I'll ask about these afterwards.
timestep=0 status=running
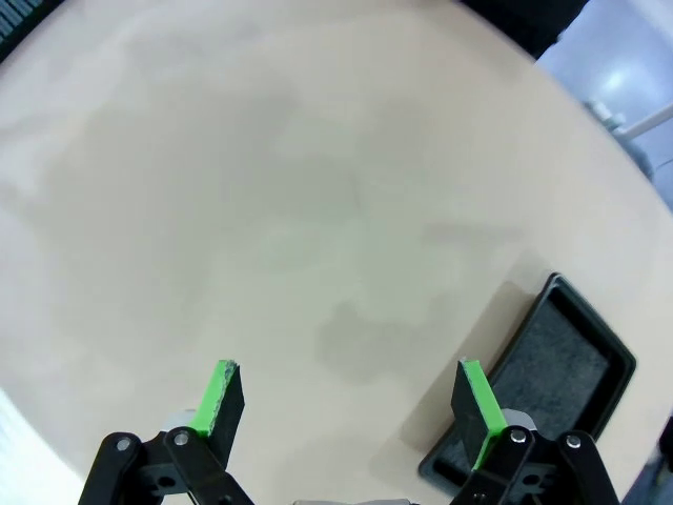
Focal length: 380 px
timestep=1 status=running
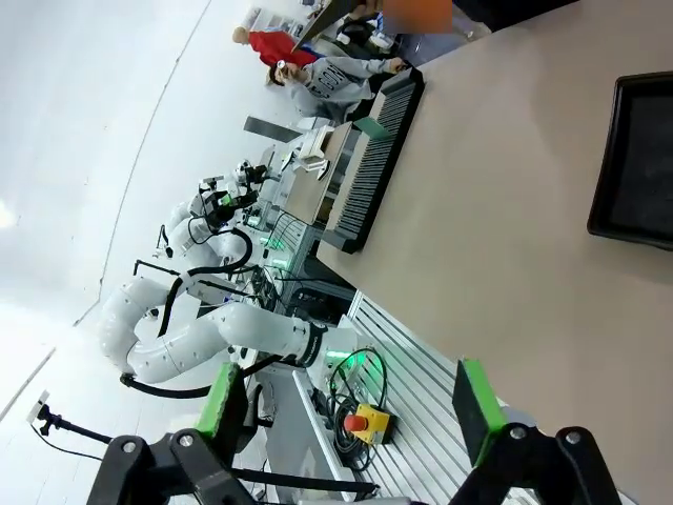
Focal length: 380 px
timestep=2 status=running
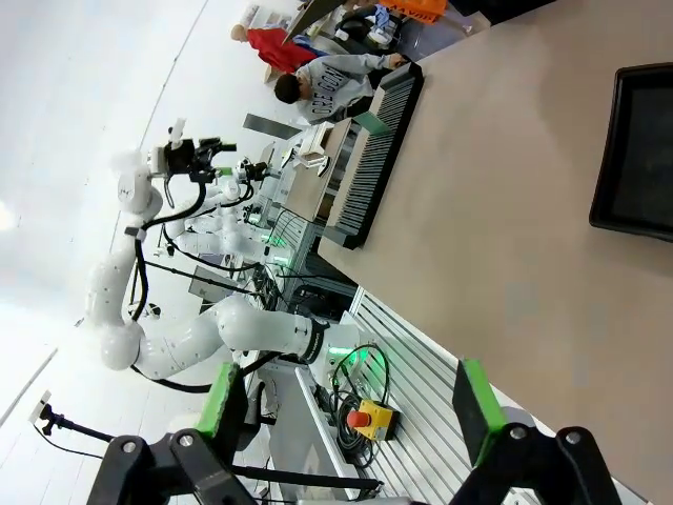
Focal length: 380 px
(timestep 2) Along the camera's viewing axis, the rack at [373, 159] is 91.7 centimetres out.
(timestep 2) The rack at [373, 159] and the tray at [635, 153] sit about 68.0 centimetres from each other.
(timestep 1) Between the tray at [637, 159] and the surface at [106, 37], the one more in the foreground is the tray at [637, 159].
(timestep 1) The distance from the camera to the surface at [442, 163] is 67.2 centimetres.
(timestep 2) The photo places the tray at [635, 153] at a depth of 28.7 centimetres.
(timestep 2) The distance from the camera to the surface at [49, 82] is 374.0 centimetres.
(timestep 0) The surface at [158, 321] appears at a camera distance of 26.3 centimetres.
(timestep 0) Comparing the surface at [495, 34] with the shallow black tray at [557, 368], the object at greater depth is the surface at [495, 34].
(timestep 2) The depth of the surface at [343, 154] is 202.7 centimetres.
